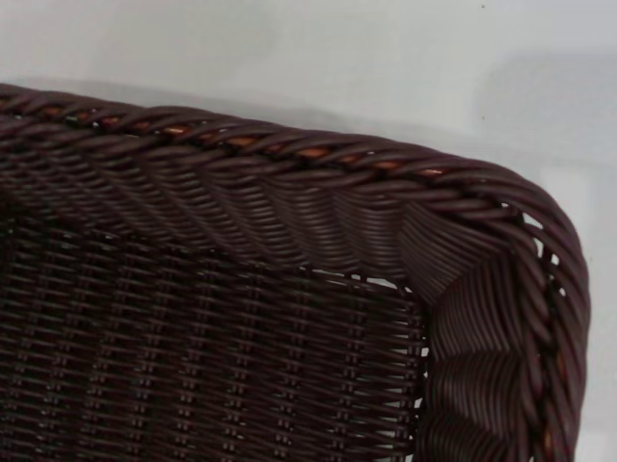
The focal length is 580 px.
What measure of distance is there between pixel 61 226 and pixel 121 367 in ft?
0.210

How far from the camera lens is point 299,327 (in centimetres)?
23.5

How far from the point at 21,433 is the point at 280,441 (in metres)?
0.104

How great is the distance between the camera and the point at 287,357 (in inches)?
9.17

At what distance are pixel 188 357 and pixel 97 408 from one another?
0.041m

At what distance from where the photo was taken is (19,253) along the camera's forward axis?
9.77 inches

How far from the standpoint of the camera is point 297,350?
0.233 meters

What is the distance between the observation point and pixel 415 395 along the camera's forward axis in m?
0.226

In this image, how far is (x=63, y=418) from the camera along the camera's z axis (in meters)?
0.236

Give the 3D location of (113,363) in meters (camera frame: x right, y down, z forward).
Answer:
(-0.081, 0.053, 0.237)

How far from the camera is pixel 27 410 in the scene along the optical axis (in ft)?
0.778

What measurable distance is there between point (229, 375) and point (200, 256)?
0.164ft

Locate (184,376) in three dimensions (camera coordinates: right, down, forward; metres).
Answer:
(-0.052, 0.058, 0.235)

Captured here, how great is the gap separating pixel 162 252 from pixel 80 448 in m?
0.083

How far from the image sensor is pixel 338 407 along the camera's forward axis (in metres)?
0.227

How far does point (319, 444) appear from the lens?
225 millimetres

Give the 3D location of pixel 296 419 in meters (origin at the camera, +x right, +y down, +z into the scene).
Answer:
(-0.007, 0.073, 0.228)
